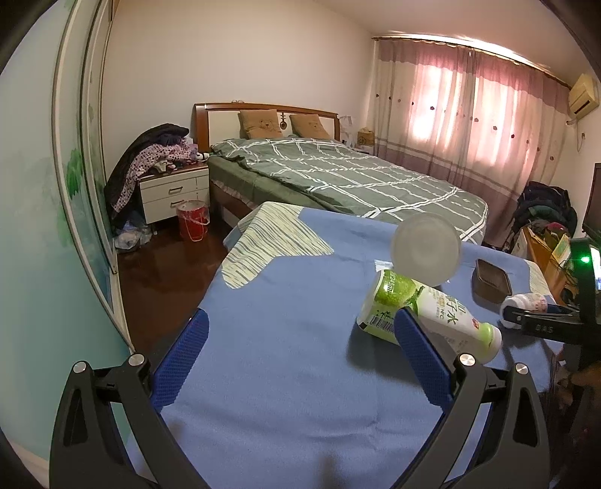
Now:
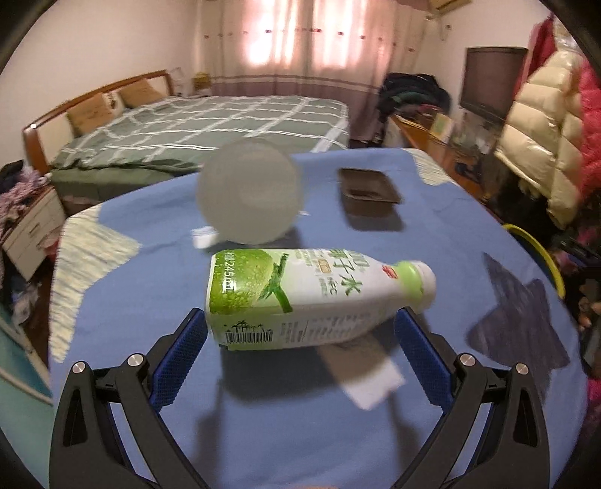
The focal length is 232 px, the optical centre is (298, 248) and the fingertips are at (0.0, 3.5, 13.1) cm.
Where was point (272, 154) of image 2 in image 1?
[445, 231]
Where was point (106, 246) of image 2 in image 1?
[303, 237]
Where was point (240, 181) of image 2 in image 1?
[416, 242]
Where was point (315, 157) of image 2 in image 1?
[464, 244]
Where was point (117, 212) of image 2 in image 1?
[319, 220]
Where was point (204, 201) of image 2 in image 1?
[394, 246]
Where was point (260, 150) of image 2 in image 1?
[437, 225]
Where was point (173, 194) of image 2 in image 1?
[364, 229]
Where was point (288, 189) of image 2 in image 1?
[448, 261]
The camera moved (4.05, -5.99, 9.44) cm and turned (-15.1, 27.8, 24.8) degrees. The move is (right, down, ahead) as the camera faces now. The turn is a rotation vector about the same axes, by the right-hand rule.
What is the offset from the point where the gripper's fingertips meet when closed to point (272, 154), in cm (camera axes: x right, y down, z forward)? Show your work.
Same point in image 1: (445, 231)
Lens distortion: too large to triangulate
Estimated depth ≈ 17.2 cm
Right of the camera ≈ -2.1 cm
Down from the camera ≈ -7.4 cm
From the fingertips = (right, down, depth) - fingertips = (-2.1, -7.4, 17.2) - (0.0, 3.5, 13.1) = (-2.1, -10.9, 4.1) cm
Between the fingers? no
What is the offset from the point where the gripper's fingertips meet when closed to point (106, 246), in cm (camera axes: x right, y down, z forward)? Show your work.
Same point in image 1: (303, 237)
Lens distortion: too large to triangulate
Estimated depth ≈ 17.9 cm
Right of the camera ≈ -20.0 cm
Down from the camera ≈ -0.2 cm
From the fingertips = (right, down, depth) - fingertips = (-20.0, -0.2, 17.9) - (0.0, 3.5, 13.1) = (-20.0, -3.7, 4.8) cm
Between the fingers? no
